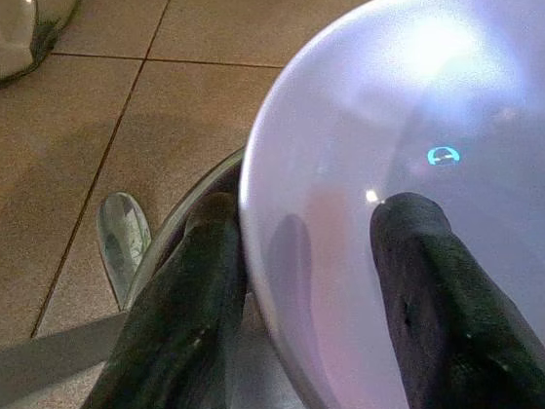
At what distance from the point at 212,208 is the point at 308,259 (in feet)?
0.14

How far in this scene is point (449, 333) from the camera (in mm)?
59

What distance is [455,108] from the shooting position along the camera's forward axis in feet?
0.45

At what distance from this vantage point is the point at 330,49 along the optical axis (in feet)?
0.37

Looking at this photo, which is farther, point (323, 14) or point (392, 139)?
point (323, 14)

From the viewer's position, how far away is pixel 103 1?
259 mm

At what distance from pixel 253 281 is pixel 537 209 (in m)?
0.12

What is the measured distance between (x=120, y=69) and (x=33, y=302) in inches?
5.34

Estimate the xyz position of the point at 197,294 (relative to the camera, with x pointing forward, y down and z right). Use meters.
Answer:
(0.064, 0.015, -0.012)

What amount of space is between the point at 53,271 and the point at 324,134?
0.12 m

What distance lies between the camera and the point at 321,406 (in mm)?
72

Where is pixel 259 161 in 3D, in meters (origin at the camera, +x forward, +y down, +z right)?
(0.095, -0.010, -0.003)

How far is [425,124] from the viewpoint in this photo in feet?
0.45

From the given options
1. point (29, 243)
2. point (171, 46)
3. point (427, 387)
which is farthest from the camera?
point (171, 46)

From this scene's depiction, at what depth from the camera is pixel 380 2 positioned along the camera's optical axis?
11.5cm

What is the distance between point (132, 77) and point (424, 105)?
6.30 inches

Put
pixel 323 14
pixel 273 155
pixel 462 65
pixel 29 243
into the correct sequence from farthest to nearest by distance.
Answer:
pixel 323 14
pixel 29 243
pixel 462 65
pixel 273 155

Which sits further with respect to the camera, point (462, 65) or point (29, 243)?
point (29, 243)

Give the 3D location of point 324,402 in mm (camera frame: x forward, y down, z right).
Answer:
(73, 37, 10)

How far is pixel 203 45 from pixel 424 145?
15.8 cm

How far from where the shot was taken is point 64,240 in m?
0.16

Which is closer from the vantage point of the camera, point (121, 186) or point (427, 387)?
point (427, 387)

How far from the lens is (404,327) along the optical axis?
0.07 m
